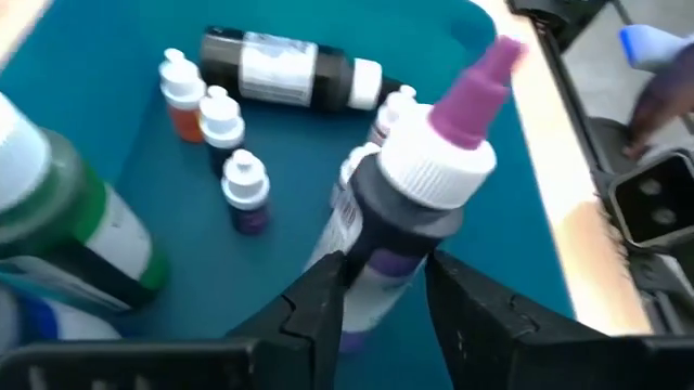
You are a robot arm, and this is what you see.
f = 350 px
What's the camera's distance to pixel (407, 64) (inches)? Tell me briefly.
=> Looks like 8.4 in.
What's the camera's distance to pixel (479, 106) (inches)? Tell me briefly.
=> Looks like 2.8 in.
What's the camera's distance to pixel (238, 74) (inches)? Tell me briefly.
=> Looks like 7.2 in.
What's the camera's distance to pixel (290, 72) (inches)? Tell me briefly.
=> Looks like 7.4 in.
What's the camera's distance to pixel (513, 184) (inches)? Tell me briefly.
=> Looks like 5.4 in.
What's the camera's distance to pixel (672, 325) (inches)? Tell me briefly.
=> Looks like 7.8 in.
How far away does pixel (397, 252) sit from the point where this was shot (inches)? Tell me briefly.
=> That's 3.5 in.
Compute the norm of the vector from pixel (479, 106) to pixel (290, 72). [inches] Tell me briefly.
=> 5.4 in or so.
